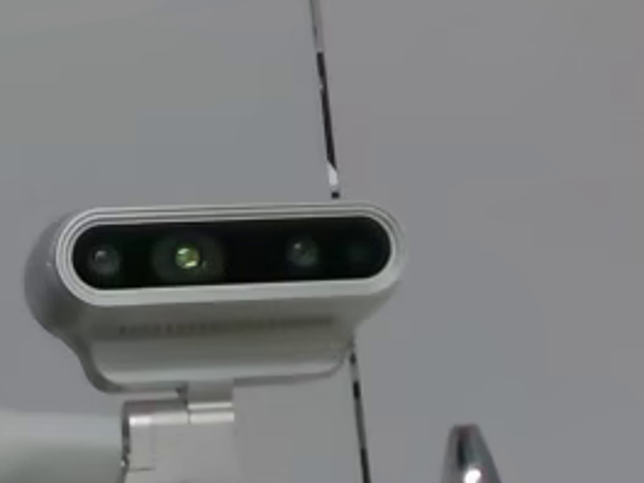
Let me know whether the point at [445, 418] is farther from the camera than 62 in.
No.

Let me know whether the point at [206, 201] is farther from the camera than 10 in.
Yes.

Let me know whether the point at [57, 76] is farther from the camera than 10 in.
Yes.

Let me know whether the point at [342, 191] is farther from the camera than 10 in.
Yes.

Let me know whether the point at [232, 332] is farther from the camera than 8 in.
Yes.

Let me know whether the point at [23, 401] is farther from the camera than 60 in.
No.

